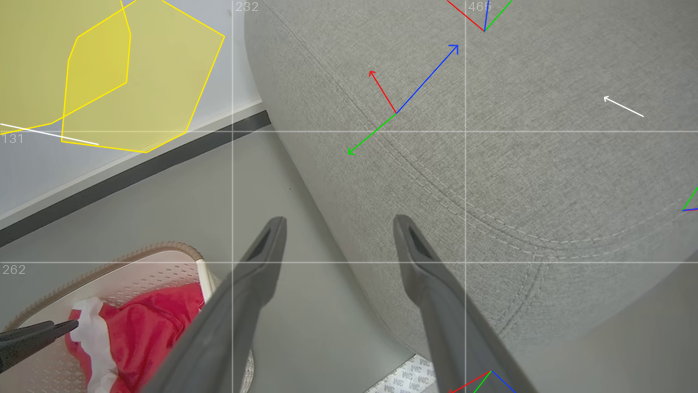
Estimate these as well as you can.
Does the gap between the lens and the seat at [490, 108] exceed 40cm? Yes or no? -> no
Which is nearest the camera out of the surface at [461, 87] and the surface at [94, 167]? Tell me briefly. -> Should be the surface at [461, 87].
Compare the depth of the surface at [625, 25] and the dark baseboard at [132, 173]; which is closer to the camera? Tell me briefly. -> The nearer one is the surface at [625, 25].
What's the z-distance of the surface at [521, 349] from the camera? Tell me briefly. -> Its depth is about 17.2cm.
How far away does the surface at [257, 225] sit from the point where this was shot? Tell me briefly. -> Approximately 53.2cm.
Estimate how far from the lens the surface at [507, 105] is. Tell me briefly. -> That's 15.5cm.
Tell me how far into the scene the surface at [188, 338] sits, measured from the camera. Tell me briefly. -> The depth is 6.3cm.
